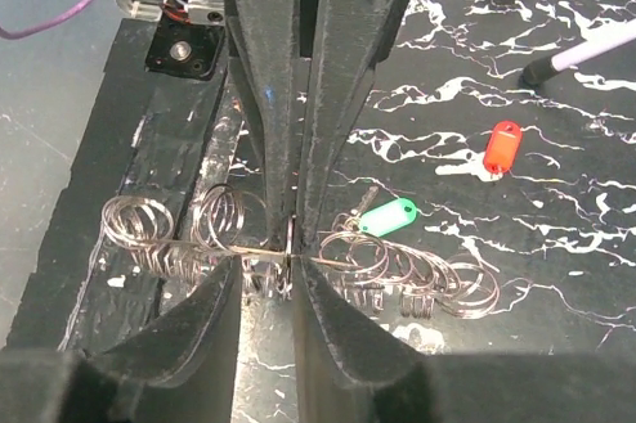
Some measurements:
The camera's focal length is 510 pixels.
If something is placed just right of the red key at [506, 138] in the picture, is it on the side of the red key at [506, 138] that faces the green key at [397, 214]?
no

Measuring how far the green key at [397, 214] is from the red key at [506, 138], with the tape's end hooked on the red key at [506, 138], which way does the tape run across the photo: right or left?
left

